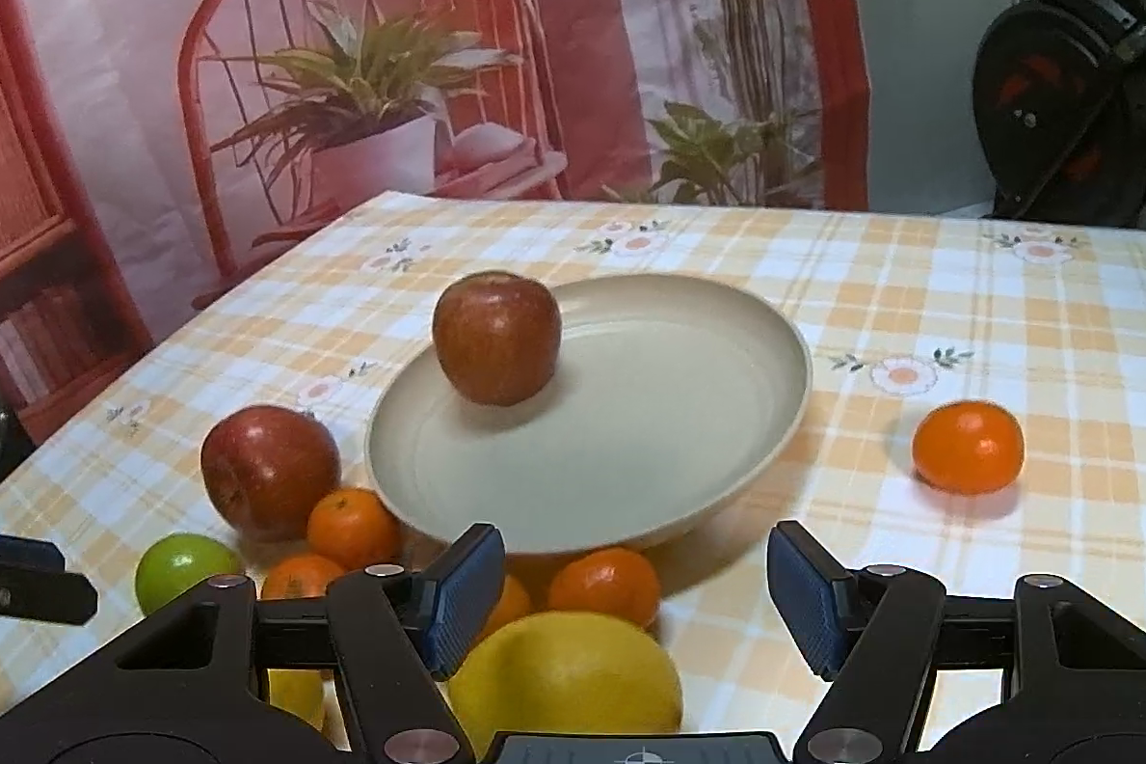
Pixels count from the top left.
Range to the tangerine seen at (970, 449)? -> From the lens, the tangerine seen at (970, 449) is about 23.7 cm away.
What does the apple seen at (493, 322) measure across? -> In reality, the apple seen at (493, 322) is 5.9 cm wide.
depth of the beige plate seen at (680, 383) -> The beige plate seen at (680, 383) appears at a camera distance of 33.5 cm.
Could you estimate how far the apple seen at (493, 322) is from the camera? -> In this image, the depth of the apple seen at (493, 322) is roughly 31.4 cm.
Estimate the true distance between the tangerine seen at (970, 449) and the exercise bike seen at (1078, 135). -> The distance of the tangerine seen at (970, 449) from the exercise bike seen at (1078, 135) is about 115.3 cm.
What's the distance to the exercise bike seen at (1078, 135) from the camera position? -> The camera depth at the exercise bike seen at (1078, 135) is 106.1 cm.
